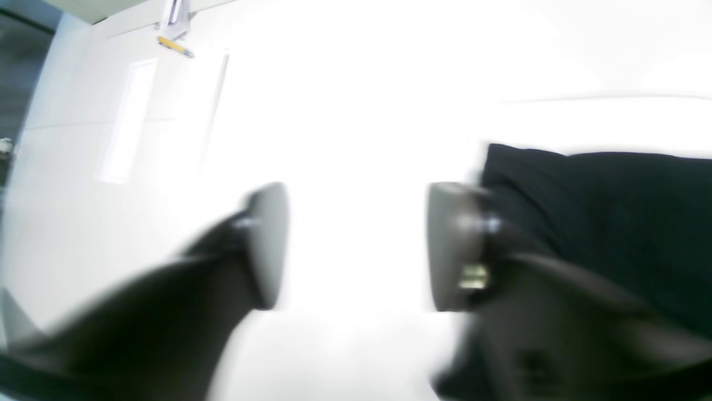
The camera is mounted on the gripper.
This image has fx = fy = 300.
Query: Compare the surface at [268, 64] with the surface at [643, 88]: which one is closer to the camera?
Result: The surface at [643, 88] sits closer.
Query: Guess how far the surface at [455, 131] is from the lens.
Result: The depth is 261 millimeters.
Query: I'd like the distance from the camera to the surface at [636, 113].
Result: 208 millimeters or so.
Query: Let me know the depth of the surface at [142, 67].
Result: I'd estimate 473 millimeters.
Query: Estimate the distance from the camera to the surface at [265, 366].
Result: It's roughly 309 millimeters from the lens.
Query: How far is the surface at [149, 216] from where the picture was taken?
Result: I'd estimate 409 millimeters.
